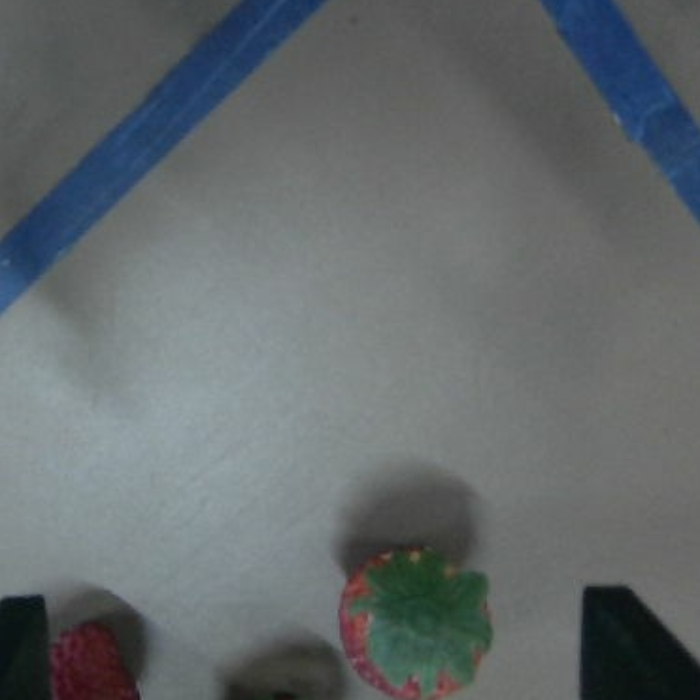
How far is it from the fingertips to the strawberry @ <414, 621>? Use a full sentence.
The separation between the fingertips and the strawberry @ <414, 621> measures 2.4 centimeters.
